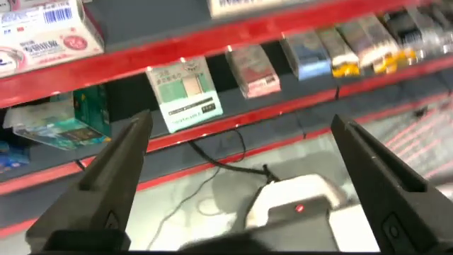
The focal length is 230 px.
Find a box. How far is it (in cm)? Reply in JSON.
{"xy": [181, 82], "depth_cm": 69.6}
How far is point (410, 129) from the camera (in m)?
1.298
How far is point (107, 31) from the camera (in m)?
0.346
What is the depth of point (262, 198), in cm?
96.0
